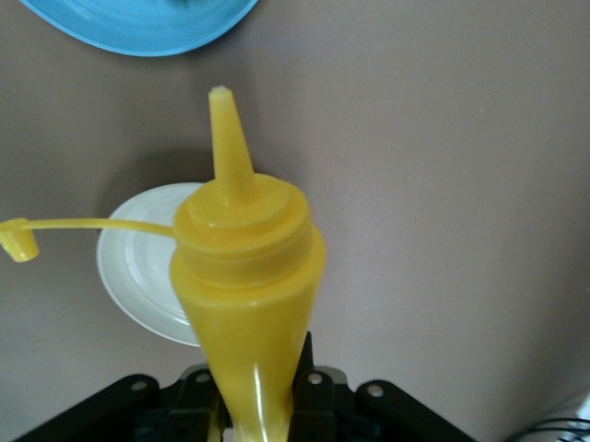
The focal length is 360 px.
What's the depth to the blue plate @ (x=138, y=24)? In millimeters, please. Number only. 237
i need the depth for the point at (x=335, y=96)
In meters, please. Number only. 0.275
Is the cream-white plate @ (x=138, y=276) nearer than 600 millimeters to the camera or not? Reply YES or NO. YES
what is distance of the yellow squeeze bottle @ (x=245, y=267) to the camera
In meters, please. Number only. 0.079
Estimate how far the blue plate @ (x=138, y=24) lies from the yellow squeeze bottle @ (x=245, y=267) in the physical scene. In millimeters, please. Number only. 234
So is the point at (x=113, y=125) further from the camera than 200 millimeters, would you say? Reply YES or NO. YES
